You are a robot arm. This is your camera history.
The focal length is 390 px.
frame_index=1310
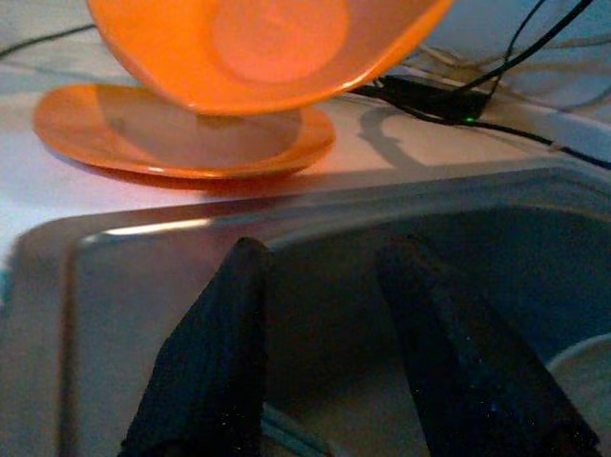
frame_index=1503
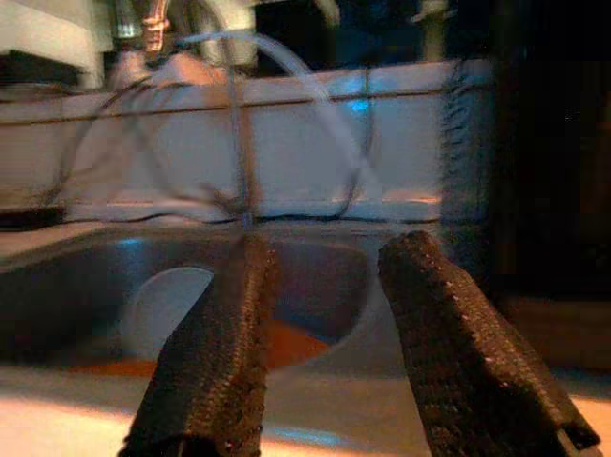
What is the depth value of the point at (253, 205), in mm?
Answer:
602 millimeters
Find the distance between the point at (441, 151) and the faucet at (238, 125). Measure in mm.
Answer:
307 millimeters
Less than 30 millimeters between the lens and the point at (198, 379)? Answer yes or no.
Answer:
No
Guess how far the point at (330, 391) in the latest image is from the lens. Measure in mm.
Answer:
195 millimeters
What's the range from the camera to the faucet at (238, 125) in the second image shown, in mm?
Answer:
595 millimeters
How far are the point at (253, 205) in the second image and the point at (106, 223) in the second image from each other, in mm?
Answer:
292 millimeters
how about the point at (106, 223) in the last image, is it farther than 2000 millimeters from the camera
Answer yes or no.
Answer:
No
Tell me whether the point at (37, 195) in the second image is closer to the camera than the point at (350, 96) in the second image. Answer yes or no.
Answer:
No
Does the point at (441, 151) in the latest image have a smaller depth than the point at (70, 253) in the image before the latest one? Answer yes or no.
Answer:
No
